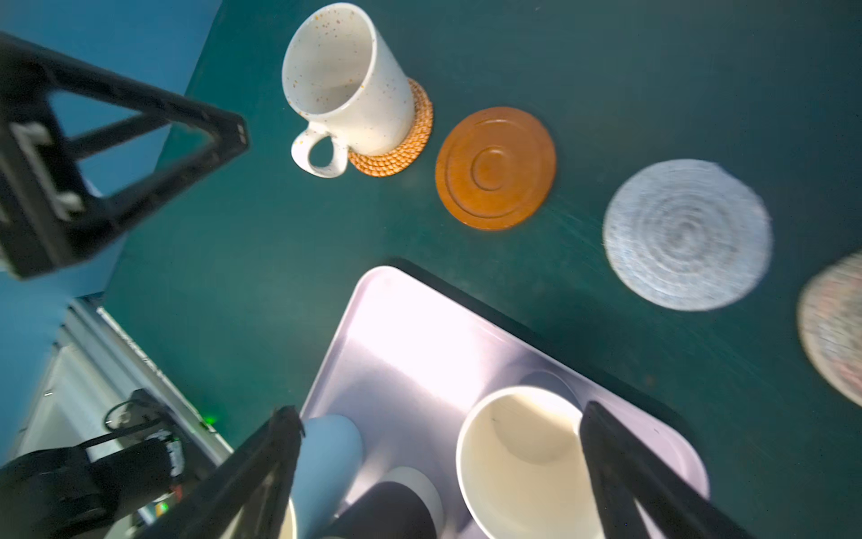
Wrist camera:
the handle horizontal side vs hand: left
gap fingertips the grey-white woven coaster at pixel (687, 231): 25 centimetres
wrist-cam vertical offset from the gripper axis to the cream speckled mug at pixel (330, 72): up 10 centimetres
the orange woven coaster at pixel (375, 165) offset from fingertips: left 6 centimetres; up 2 centimetres; forward 27 centimetres
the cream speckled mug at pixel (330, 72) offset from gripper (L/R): left 9 centimetres
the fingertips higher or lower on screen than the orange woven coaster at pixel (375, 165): lower
